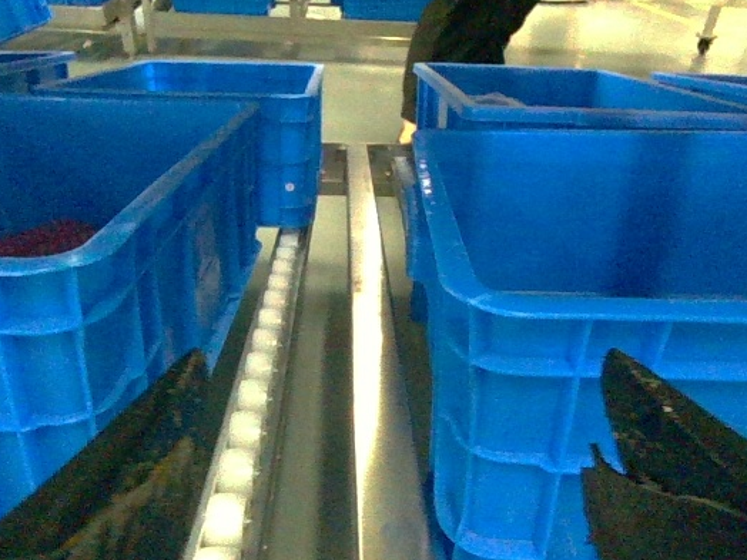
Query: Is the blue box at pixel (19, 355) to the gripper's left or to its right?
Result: Left
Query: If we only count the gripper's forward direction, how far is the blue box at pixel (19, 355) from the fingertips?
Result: About 10.2 cm
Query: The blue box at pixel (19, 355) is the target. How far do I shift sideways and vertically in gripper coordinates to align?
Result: Left: 14.5 cm, then down: 8.6 cm
